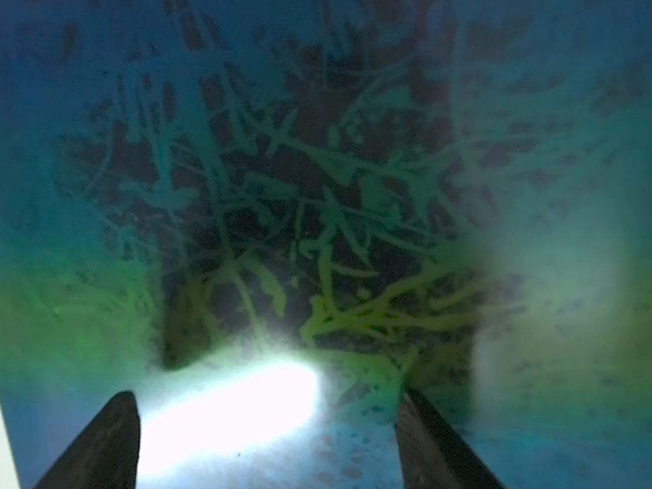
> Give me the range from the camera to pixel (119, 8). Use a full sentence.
In camera coordinates, pixel (119, 8) has a depth of 7.8 centimetres.
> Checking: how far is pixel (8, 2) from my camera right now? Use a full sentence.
The depth of pixel (8, 2) is 7.8 centimetres.
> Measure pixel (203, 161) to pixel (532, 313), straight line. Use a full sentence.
As the crow flies, pixel (203, 161) to pixel (532, 313) is 7.8 centimetres.
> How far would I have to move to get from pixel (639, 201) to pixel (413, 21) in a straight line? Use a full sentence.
Pixel (639, 201) and pixel (413, 21) are 5.5 centimetres apart.
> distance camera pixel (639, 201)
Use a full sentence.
The camera is separated from pixel (639, 201) by 8.8 centimetres.
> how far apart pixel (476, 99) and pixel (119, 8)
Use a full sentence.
As the crow flies, pixel (476, 99) to pixel (119, 8) is 7.6 centimetres.
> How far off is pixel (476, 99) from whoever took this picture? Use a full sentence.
Pixel (476, 99) has a depth from the camera of 8.3 centimetres.
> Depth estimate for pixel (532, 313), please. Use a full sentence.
By my estimate, pixel (532, 313) is 9.8 centimetres from the camera.
